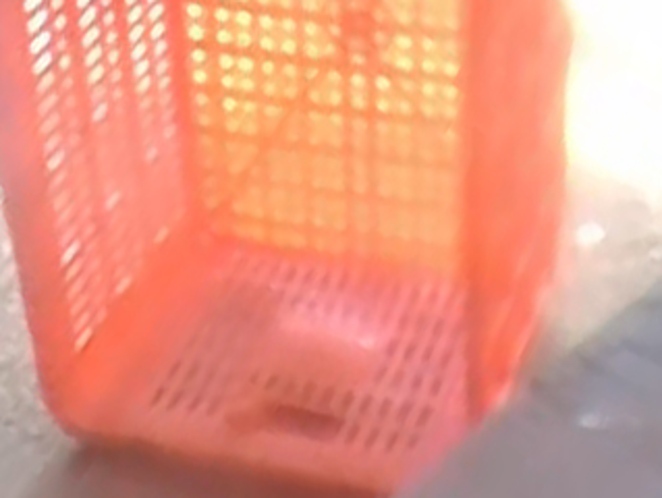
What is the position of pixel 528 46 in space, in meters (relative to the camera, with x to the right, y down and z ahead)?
(0.122, -0.125, 0.982)

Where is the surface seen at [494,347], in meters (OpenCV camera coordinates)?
(0.118, 0.071, 1.148)

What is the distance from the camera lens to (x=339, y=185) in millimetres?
1255

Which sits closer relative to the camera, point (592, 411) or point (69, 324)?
point (592, 411)

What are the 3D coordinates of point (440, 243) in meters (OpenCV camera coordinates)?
(0.087, -0.004, 1.256)

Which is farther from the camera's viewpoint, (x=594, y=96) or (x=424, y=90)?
(x=594, y=96)

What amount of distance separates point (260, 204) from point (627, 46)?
452 mm

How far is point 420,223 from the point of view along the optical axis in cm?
125.3

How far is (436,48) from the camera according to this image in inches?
45.75

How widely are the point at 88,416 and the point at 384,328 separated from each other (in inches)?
9.73

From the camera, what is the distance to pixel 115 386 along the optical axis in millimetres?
1220

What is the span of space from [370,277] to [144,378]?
20.2 cm

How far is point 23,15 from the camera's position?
1.04 metres

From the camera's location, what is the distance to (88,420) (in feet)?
4.01

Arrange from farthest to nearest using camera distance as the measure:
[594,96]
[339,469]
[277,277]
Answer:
[594,96] > [277,277] > [339,469]

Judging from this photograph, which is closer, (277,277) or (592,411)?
(592,411)

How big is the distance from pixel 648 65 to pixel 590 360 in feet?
2.32

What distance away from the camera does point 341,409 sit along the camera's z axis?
3.846 ft

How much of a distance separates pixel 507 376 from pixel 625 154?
0.53 meters

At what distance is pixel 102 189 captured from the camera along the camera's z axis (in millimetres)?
1171

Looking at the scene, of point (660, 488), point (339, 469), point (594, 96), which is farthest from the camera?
point (594, 96)

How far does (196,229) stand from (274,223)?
69mm

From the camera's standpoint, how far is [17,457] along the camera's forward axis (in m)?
1.15
